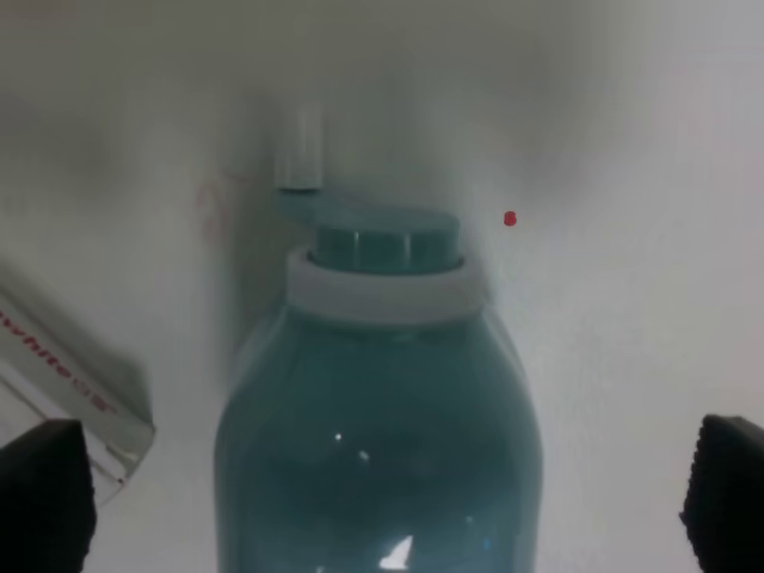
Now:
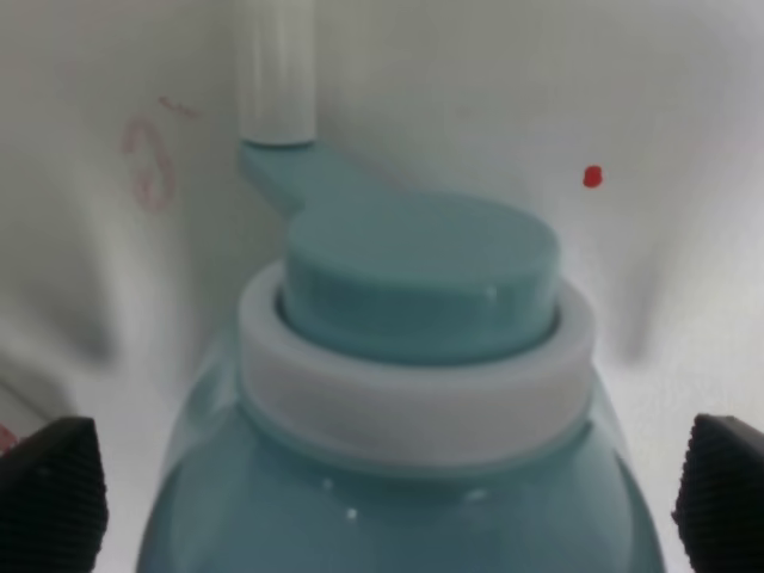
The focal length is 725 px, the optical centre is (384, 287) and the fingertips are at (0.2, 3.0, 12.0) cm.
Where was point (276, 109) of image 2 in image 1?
[299, 169]
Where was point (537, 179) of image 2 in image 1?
[473, 220]
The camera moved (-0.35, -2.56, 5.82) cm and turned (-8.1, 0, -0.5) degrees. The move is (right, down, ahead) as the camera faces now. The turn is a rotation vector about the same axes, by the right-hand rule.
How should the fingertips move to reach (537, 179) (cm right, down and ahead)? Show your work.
Match in image 1: (473, 220)
Lens distortion: small
Without the rotation = (473, 220) rotated by (8.1, 0, 0.5) degrees = (476, 115)
Parallax in y = 115 - 179 = -64 px
Pixels from centre = 115 - 287 = -172 px
Depth = (focal length · move down - pixels from centre · move ahead) / parallax = (725 · (-2.56) - (-172) · 5.82) / (-64) = (-1856 - (-1001.04)) / (-64) = -854.96 / (-64) = 13.4 cm
Right of the camera = (x - centre x) · depth / focal length = (537 - 384) · 13.4 / 725 = 2.8 cm
Down from the camera = (y - centre y) · depth / focal length = (179 - 287) · 13.4 / 725 = -2.0 cm
From the fingertips = (right, down, depth) - fingertips = (2.8, -2.0, 13.4) - (0.2, 3.0, 12.0) = (2.6, -5.0, 1.4) cm
Is that point where the fingertips would close? no
